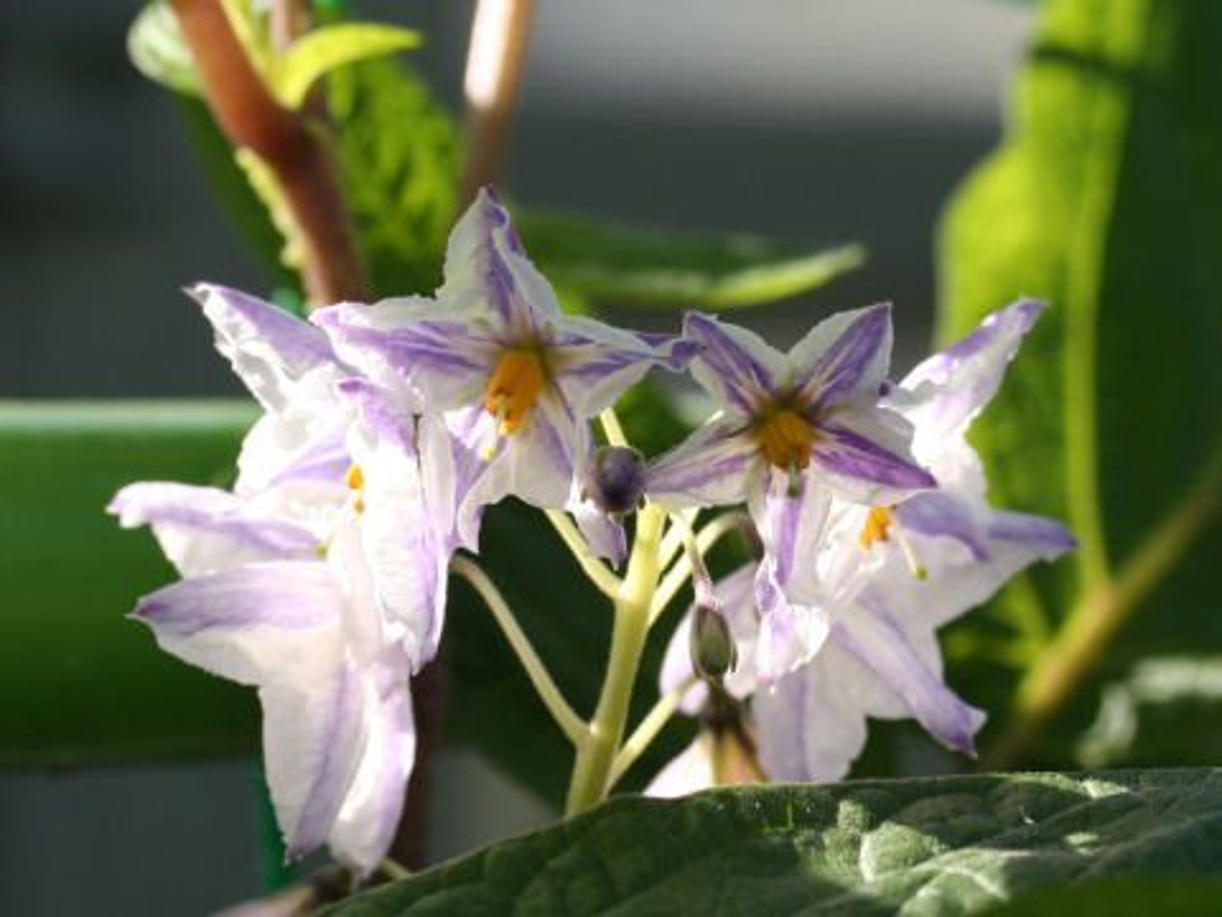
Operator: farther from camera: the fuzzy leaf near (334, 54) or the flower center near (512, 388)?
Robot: The fuzzy leaf
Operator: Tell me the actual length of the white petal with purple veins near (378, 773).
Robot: About 21 millimetres
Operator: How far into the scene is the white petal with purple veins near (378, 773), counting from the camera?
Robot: About 271 millimetres
